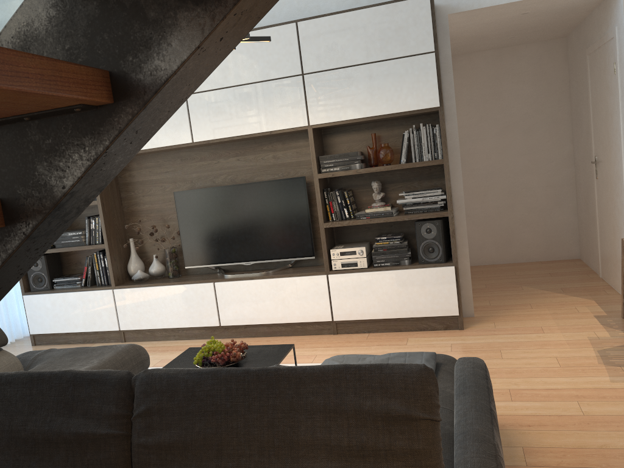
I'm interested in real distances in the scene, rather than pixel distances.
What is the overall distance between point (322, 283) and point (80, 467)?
10.7 ft

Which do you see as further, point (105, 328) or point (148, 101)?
point (105, 328)

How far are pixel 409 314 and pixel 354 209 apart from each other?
947 millimetres

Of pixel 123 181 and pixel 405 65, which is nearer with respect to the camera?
pixel 405 65

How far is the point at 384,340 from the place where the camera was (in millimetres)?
4139

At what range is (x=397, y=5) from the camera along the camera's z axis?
390 cm

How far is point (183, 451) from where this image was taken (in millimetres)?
1093

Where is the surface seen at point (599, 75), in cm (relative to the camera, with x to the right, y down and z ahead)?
(244, -135, 458)

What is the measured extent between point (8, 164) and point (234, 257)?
3.83 m

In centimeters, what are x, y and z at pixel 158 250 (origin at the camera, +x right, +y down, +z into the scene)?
(-137, 14, 484)

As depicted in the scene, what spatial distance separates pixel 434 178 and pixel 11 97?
12.8ft

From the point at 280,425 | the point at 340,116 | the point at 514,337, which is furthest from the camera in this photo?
the point at 340,116

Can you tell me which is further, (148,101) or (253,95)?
(253,95)

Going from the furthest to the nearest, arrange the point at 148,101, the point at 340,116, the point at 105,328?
the point at 105,328 → the point at 340,116 → the point at 148,101

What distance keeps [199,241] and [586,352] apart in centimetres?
314

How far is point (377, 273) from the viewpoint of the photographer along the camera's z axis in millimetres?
4231

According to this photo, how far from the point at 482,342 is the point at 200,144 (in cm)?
269

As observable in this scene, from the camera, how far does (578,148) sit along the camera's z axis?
5623 mm

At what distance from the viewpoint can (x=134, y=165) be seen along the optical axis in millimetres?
5000

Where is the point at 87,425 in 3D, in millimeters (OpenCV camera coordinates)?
(-481, 410, 1157)

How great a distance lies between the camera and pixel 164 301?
4.76 metres

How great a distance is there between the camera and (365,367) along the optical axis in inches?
40.9

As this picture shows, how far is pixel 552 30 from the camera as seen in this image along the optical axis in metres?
5.29
